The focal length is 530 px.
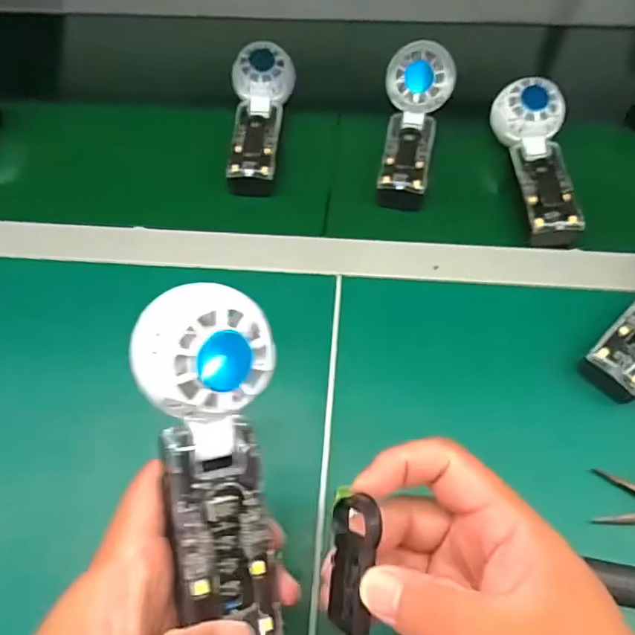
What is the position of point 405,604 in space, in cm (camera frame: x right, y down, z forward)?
(3.4, 11.0, 20.2)

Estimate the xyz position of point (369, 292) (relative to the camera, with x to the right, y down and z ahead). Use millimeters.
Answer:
(45, -21, 452)

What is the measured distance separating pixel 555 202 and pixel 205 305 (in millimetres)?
359

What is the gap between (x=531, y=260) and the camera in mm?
443

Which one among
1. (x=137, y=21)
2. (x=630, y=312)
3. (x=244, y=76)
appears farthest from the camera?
(x=137, y=21)

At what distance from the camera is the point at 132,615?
0.703ft

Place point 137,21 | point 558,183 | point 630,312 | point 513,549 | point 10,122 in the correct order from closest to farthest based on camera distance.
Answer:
point 513,549, point 630,312, point 558,183, point 10,122, point 137,21

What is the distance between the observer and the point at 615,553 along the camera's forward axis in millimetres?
356

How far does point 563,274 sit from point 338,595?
1.063 feet

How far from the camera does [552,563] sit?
21.0 cm

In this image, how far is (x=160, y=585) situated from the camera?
9.22 inches

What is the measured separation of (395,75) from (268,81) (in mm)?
128

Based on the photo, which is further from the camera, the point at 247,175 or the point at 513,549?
the point at 247,175

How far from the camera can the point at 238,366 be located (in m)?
0.235

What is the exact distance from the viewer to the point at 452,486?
0.233 metres

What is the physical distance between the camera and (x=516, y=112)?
495mm

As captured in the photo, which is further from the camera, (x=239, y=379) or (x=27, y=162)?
(x=27, y=162)

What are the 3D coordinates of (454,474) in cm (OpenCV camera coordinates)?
(6.0, 6.9, 23.4)

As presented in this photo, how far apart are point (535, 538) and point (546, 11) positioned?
1.059 m

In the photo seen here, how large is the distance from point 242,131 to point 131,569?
1.367 feet

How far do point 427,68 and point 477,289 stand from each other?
216mm

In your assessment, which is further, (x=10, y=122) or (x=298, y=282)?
(x=10, y=122)

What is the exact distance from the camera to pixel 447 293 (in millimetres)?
450
